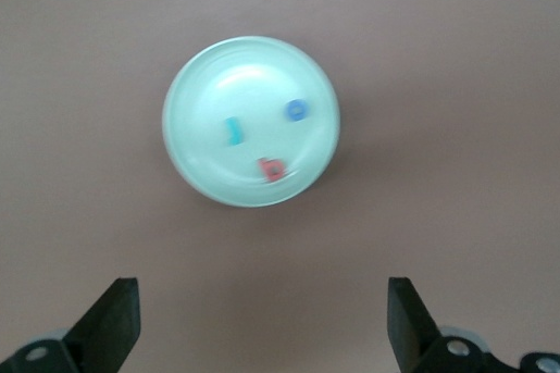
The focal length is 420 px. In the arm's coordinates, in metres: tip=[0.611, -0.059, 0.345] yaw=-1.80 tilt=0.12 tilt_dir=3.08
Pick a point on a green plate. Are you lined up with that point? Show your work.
Green plate: pixel (250, 111)
Where the gripper would land: (276, 120)
Error right in the picture ~ -0.031 m
Error up in the picture ~ 0.011 m
Picture right, in the arm's axes = (cos(yaw), sin(yaw)) = (cos(-1.80), sin(-1.80)) = (-0.227, -0.974)
Picture up, in the arm's axes = (-sin(yaw), cos(yaw)) = (0.974, -0.227)
Move = error right * picture right + error up * picture up = -0.031 * (-0.227, -0.974) + 0.011 * (0.974, -0.227) = (0.018, 0.028) m
New position = tip + move = (0.611, -0.059) + (0.018, 0.028) = (0.629, -0.031) m
Distance to move = sqrt(0.018**2 + 0.028**2) = 0.033 m
Lined up (within 0.02 m)? 0.033 >= 0.02, so no
